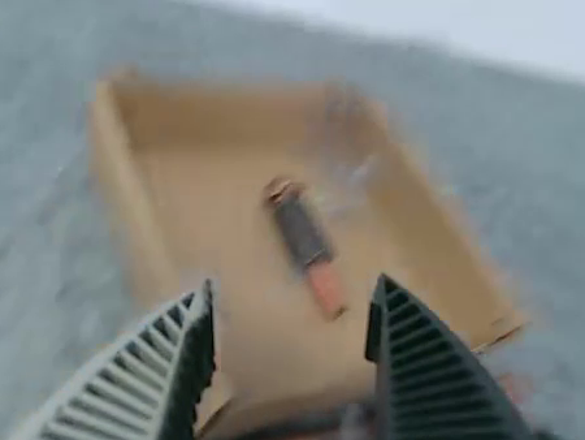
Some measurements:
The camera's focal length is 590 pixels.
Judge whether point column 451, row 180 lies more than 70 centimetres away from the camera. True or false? false
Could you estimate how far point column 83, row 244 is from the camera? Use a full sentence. Point column 83, row 244 has a depth from the camera of 9.7 inches.
